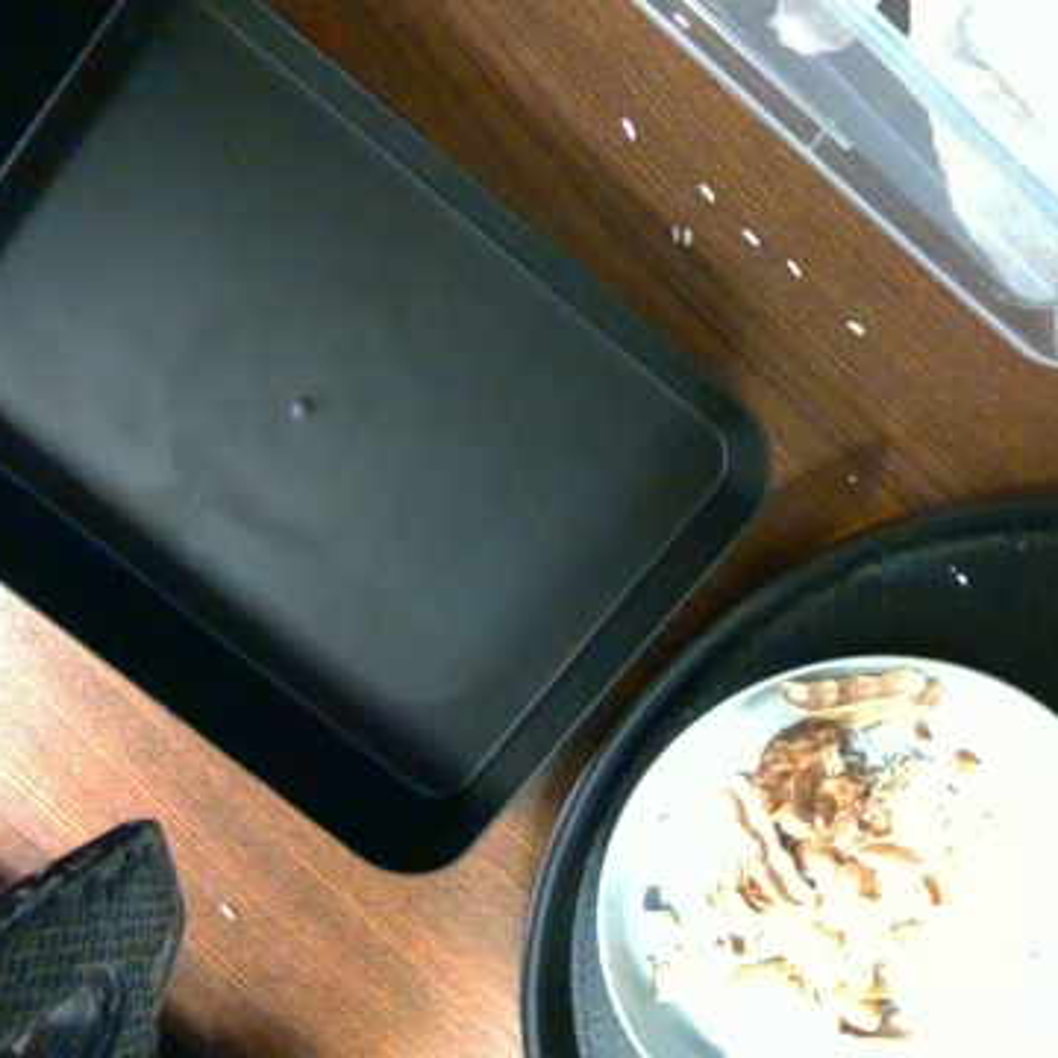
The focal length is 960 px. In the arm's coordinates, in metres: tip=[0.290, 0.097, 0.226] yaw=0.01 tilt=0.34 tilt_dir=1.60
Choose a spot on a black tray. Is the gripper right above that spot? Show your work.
Black tray: pixel (166, 327)
Spot straight below the gripper: (648, 551)
Gap right in the image ≈ -0.165 m
Gap up in the image ≈ 0.075 m
Image right, in the arm's axes = (cos(yaw), sin(yaw)) = (cos(0.01), sin(0.01)) = (1.000, 0.010)
Image up, in the arm's axes = (-sin(yaw), cos(yaw)) = (-0.010, 1.000)
Move = gap right × image right + gap up × image up = -0.165 × (1.000, 0.010) + 0.075 × (-0.010, 1.000) = (-0.166, 0.073) m
Target = tip + move = (0.290, 0.097) + (-0.166, 0.073) = (0.124, 0.170) m
Length of the move = √((-0.166)² + 0.073²) = 0.181 m
Lined up (within 0.02 m)? 0.181 ≥ 0.02, so no
